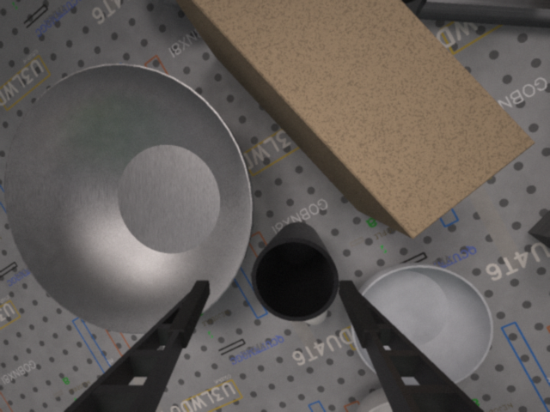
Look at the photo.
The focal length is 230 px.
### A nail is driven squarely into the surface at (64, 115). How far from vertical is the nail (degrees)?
68

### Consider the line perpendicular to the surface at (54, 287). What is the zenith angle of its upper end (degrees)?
86

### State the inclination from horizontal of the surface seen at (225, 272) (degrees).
59

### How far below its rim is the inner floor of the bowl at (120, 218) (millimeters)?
64

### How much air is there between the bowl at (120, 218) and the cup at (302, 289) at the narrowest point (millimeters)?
12

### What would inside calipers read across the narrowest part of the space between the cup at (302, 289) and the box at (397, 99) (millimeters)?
38

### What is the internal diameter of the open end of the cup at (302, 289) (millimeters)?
50

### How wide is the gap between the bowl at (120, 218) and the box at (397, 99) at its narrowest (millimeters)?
31

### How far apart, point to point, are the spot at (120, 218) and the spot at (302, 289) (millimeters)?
209

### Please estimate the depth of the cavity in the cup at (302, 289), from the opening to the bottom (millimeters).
85

